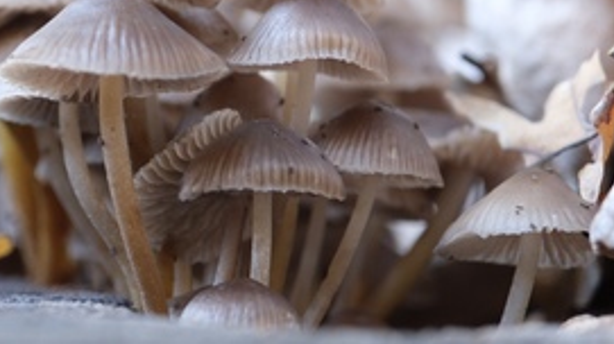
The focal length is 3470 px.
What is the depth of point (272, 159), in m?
0.512
